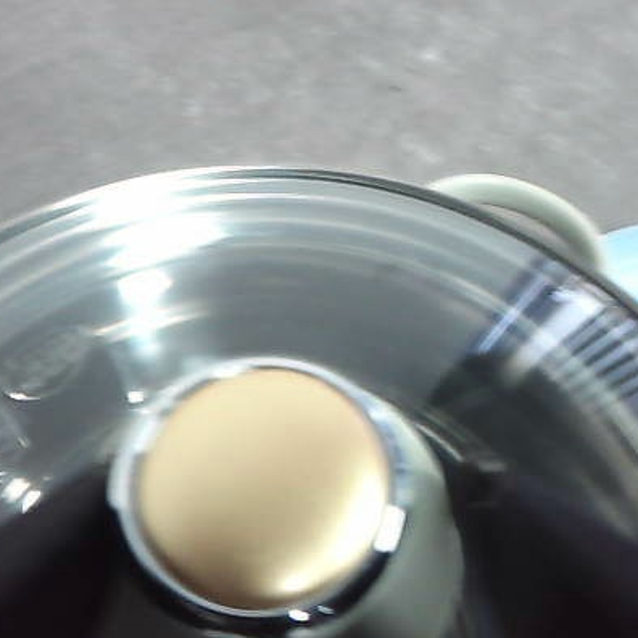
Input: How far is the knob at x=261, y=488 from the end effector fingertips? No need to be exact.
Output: Looks like 0.02 m.
